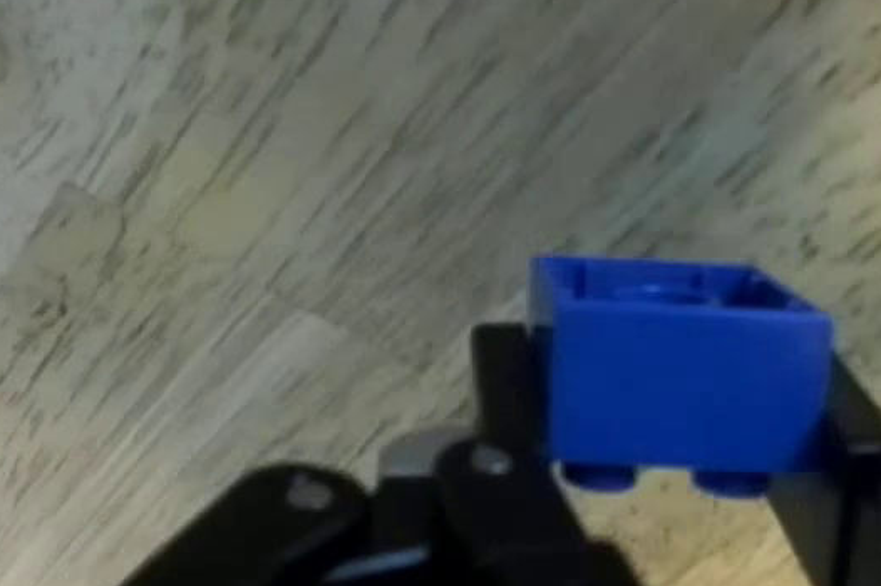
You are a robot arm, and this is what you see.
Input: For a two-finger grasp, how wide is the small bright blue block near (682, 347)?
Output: It measures about 3.3 cm.
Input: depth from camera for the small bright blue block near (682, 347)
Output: About 13.8 cm from the camera.
